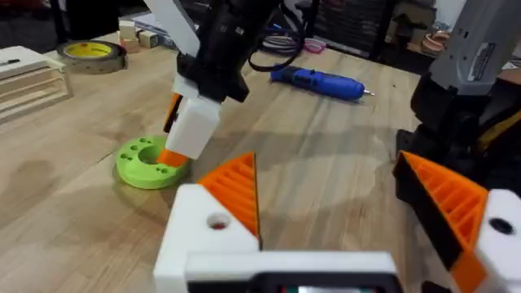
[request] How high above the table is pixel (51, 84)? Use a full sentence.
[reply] Measured up from the table, pixel (51, 84) is at 0.7 inches.
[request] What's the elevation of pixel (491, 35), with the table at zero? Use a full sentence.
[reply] Relative to the table, the height of pixel (491, 35) is 8.6 inches.
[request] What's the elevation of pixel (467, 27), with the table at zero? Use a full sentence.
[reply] Pixel (467, 27) is 8.6 inches above the table.
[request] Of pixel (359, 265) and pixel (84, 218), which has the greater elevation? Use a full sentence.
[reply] Of pixel (359, 265) and pixel (84, 218), pixel (359, 265) is higher.
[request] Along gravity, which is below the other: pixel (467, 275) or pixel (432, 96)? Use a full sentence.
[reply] Of pixel (467, 275) and pixel (432, 96), pixel (432, 96) is lower.
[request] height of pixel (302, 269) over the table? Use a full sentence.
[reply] Pixel (302, 269) is 8.1 inches above the table.
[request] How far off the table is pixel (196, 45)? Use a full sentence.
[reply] Measured up from the table, pixel (196, 45) is at 7.0 inches.
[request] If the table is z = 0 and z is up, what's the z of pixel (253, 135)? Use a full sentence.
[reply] Relative to the table, the height of pixel (253, 135) is 0.0 inches.
